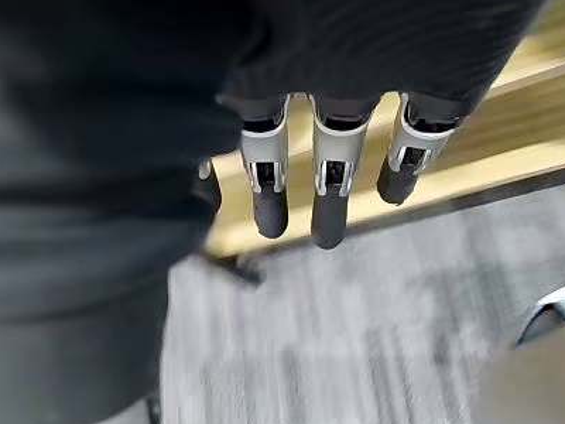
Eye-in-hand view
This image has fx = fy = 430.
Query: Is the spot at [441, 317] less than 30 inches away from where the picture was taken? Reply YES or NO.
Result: YES
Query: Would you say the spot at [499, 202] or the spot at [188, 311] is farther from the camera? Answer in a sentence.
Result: It would be the spot at [188, 311].
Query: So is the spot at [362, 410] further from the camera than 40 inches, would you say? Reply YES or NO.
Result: NO
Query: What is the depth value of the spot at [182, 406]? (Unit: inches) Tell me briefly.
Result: Approximately 24 inches.
